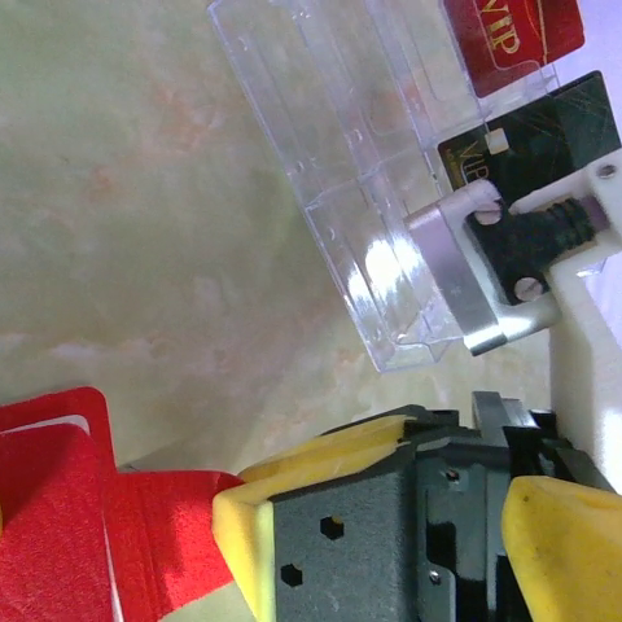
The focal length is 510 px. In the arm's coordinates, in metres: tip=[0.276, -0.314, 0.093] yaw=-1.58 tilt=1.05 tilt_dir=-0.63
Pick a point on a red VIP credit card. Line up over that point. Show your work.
Red VIP credit card: pixel (509, 38)
Where the gripper would land: (58, 460)
Gap right in the image ≈ 0.154 m
Gap up in the image ≈ 0.194 m
Image right, in the arm's axes = (cos(yaw), sin(yaw)) = (cos(-1.58), sin(-1.58)) = (-0.009, -1.000)
Image up, in the arm's axes = (-sin(yaw), cos(yaw)) = (1.000, -0.009)
Move = gap right × image right + gap up × image up = 0.154 × (-0.009, -1.000) + 0.194 × (1.000, -0.009) = (0.193, -0.156) m
New position = tip + move = (0.276, -0.314) + (0.193, -0.156) = (0.469, -0.470) m
Length of the move = √(0.193² + (-0.156)²) = 0.248 m
Lined up already (within 0.02 m)? 0.248 ≥ 0.02, so no
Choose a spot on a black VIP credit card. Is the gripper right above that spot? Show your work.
Black VIP credit card: pixel (538, 143)
Where the gripper would land: (58, 460)
Gap right in the image ≈ 0.184 m
Gap up in the image ≈ 0.153 m
Image right, in the arm's axes = (cos(yaw), sin(yaw)) = (cos(-1.58), sin(-1.58)) = (-0.009, -1.000)
Image up, in the arm's axes = (-sin(yaw), cos(yaw)) = (1.000, -0.009)
Move = gap right × image right + gap up × image up = 0.184 × (-0.009, -1.000) + 0.153 × (1.000, -0.009) = (0.151, -0.185) m
New position = tip + move = (0.276, -0.314) + (0.151, -0.185) = (0.427, -0.499) m
Length of the move = √(0.151² + (-0.185)²) = 0.239 m
Lined up (within 0.02 m)? 0.239 ≥ 0.02, so no
